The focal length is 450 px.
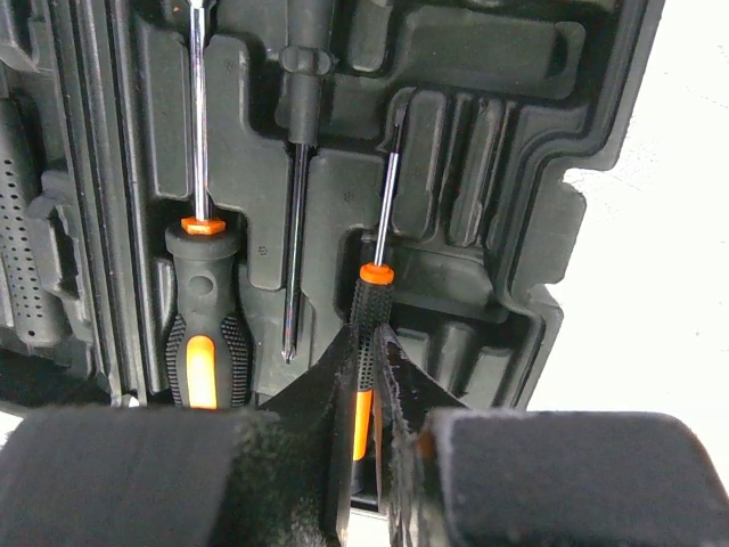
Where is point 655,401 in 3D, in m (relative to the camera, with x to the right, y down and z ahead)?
(0.108, 0.046, 0.165)

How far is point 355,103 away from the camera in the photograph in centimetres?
13.7

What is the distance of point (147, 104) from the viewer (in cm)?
13.7

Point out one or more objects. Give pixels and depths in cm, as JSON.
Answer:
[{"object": "slim screwdriver", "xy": [366, 299], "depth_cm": 13.9}]

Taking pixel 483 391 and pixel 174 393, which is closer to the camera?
pixel 483 391

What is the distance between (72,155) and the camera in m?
0.14

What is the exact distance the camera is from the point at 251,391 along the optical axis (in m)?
0.19

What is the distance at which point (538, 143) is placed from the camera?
0.381 ft

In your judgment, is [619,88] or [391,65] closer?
[619,88]

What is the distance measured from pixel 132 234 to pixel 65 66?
5.3 centimetres

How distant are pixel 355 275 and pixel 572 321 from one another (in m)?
0.08

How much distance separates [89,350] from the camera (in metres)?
0.21

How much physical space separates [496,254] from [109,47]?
0.13 m

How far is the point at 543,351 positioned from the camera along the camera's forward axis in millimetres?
132

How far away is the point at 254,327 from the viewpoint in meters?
0.17

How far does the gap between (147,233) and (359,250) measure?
0.07 metres

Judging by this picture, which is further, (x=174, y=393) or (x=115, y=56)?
(x=174, y=393)

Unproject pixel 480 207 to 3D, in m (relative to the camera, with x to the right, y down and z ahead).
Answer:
(0.032, -0.020, 0.128)
